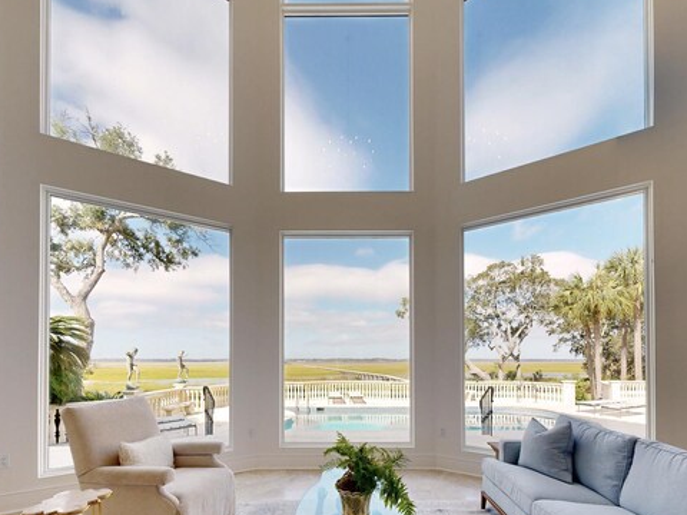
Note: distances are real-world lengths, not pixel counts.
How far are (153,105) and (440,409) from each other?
443 centimetres

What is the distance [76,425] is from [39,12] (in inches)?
144

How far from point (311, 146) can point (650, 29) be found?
3412 millimetres

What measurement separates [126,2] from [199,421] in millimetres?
4360

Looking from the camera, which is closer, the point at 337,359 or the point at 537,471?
the point at 537,471

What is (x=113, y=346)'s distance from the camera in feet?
14.8

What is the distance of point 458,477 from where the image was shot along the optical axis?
4.76 meters

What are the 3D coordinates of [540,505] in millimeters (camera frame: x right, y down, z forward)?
(1163, 1468, 2741)

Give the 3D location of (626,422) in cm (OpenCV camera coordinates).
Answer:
(246, 144, 404)

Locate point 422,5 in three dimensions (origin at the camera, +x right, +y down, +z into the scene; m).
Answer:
(0.91, -2.88, 5.43)

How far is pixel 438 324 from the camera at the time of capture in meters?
5.15

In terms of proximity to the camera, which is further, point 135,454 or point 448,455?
point 448,455

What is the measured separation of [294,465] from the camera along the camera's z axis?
508 cm

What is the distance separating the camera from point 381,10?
5543mm

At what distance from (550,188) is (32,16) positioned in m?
4.95

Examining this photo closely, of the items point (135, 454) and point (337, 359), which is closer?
point (135, 454)

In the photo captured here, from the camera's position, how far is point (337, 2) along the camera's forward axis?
18.4 feet

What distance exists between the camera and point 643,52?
4.12 metres

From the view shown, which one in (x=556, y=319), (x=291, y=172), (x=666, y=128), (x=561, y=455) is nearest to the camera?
(x=561, y=455)

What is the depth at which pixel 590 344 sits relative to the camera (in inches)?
172

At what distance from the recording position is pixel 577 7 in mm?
4572

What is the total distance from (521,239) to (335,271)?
204cm

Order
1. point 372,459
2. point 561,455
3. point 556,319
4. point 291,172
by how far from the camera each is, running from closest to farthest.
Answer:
point 372,459
point 561,455
point 556,319
point 291,172
